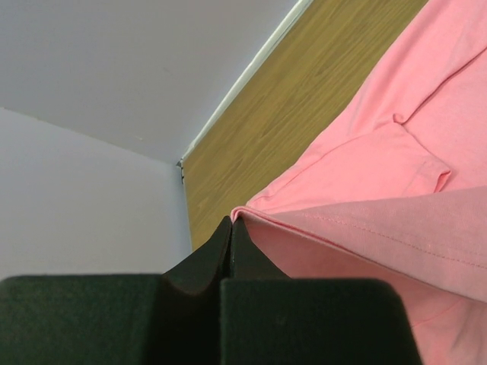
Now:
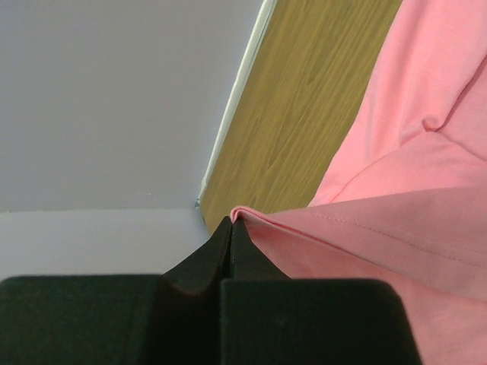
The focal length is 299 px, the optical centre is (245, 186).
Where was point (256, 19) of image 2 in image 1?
[286, 15]
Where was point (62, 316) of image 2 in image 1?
on the gripper
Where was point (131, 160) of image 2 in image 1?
[136, 100]
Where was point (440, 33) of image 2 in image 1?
[422, 58]
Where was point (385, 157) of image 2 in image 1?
[360, 137]
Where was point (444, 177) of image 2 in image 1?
[396, 156]
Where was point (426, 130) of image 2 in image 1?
[394, 121]
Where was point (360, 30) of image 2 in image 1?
[368, 44]
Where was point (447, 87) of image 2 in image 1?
[416, 95]
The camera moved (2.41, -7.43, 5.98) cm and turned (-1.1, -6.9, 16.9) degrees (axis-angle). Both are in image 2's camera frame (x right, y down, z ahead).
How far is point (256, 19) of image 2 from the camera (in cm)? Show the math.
Same point in image 1: (286, 15)
Lens distortion: small
With the camera's turn undone = (286, 15) rotated by (1.1, 6.9, -16.9) degrees = (269, -5)
Parallax in y = -5 - 19 = -24 px
Pixels from centre = -5 - 186 = -191 px
Depth = (focal length · move down - pixels from centre · move ahead) / parallax = (299 · (-7.43) - (-191) · 5.98) / (-24) = (-2221.57 - (-1142.18)) / (-24) = -1079.39 / (-24) = 45.0 cm
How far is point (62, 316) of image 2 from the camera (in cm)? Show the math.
Same point in image 1: it moves with the camera, so can't triangulate
Depth ≈ 3.1 cm
